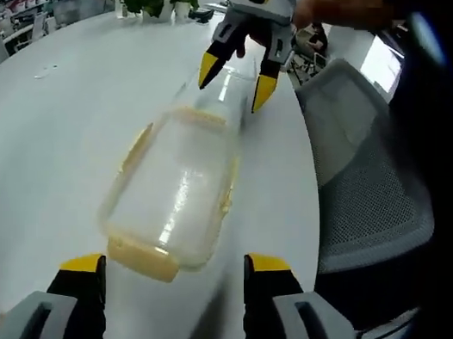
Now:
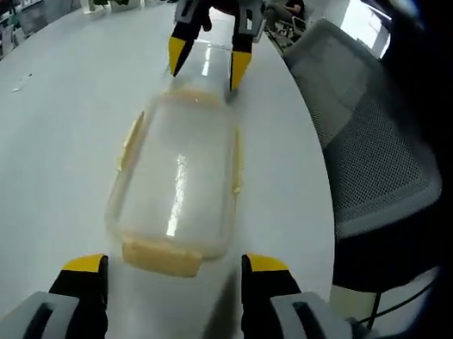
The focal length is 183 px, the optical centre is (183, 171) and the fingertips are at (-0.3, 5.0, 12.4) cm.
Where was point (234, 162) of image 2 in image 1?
[229, 183]
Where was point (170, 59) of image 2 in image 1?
[200, 73]
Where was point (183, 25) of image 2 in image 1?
[219, 44]
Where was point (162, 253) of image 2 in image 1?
[143, 254]
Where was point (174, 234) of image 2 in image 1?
[158, 238]
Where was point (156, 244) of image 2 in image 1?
[139, 245]
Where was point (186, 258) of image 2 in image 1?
[165, 263]
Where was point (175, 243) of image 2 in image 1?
[157, 247]
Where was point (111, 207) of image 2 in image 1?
[105, 205]
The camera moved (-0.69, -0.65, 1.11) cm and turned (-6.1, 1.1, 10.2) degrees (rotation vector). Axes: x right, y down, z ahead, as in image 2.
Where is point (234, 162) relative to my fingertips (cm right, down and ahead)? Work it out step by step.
Match in image 1: (229, 183)
Lens distortion: small
With the camera's turn undone = (229, 183) rotated by (6.1, -1.1, -10.2) degrees = (225, 156)
Parallax in x = 225 - 234 = -9 px, too small to triangulate
Estimated depth: about 18.3 cm
Right of the camera: about 5.3 cm
Down from the camera: about -0.9 cm
Offset = (right, down, depth) - fingertips = (5.3, -0.9, 18.3) - (-0.3, 5.0, 12.4) = (5.6, -5.9, 5.9) cm
Between the fingers? no
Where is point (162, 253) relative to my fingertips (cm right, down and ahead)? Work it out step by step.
Match in image 1: (143, 254)
Lens distortion: too large to triangulate
Estimated depth: about 13.3 cm
Right of the camera: about -1.6 cm
Down from the camera: about 6.5 cm
Offset = (right, down, depth) - fingertips = (-1.6, 6.5, 13.3) - (-0.3, 5.0, 12.4) = (-1.3, 1.5, 0.9) cm
Between the fingers? maybe
